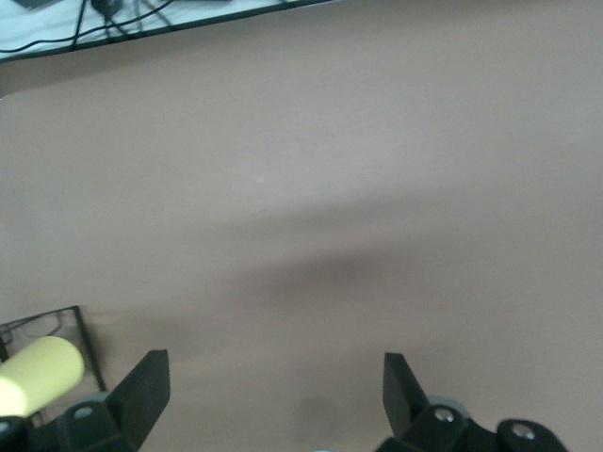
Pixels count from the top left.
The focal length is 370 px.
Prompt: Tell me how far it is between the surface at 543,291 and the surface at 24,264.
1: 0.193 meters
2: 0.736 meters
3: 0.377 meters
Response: 2

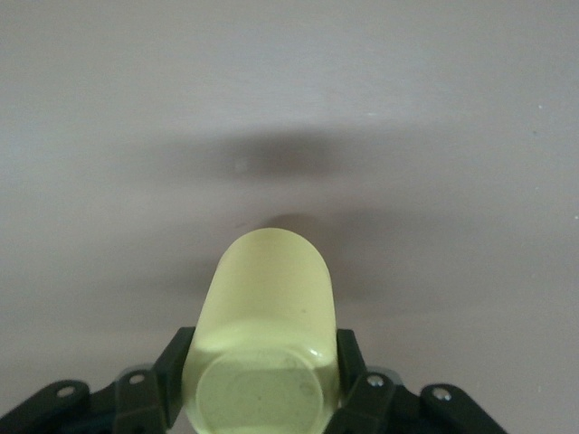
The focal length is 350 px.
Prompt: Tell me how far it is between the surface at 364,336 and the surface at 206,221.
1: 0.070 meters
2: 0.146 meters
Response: 2

